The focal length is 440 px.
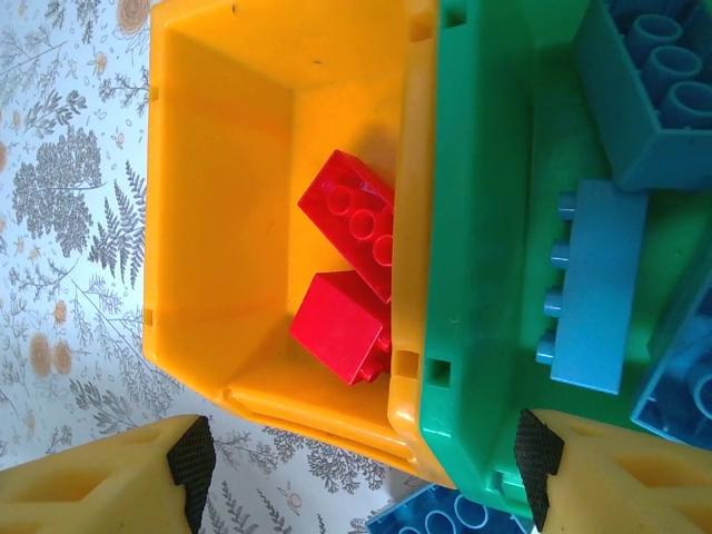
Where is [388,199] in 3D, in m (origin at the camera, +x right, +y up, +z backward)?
(0.012, 0.028, -0.181)

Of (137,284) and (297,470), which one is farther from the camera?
(137,284)

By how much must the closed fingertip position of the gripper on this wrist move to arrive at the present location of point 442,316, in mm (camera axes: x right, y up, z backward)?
(19, 23, -15)

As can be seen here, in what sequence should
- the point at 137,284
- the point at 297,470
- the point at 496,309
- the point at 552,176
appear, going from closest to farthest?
the point at 496,309
the point at 552,176
the point at 297,470
the point at 137,284

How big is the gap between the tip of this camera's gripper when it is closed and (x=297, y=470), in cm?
16.5

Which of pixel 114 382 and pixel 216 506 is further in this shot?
pixel 114 382

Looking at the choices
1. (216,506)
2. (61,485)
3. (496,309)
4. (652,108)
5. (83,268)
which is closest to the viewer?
(61,485)

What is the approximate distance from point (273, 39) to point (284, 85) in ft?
0.153

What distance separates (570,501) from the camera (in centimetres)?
7.2

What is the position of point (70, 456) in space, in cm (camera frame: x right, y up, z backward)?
(-4.8, -3.2, -7.1)

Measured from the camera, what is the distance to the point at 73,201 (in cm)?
35.4

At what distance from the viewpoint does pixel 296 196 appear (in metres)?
0.230

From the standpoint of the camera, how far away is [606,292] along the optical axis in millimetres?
128

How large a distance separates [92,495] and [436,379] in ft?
0.249

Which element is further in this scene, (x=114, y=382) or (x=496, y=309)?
(x=114, y=382)

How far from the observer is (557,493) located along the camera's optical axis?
0.077 metres

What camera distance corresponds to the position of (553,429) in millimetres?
78

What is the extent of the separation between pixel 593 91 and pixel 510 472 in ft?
0.401

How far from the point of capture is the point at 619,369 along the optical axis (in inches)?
4.98

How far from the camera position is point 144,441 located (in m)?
0.077

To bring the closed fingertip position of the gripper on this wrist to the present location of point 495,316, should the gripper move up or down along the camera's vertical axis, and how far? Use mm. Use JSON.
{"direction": "up", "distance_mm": 20}

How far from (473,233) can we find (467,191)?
1.0 cm

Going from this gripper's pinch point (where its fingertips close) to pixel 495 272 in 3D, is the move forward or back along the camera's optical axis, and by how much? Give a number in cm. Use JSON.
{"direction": "forward", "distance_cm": 3.6}

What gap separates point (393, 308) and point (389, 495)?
133mm

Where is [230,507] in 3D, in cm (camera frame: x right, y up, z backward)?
(-7.8, -14.7, -26.3)

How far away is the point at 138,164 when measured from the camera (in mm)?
307

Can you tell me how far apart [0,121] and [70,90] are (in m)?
0.135
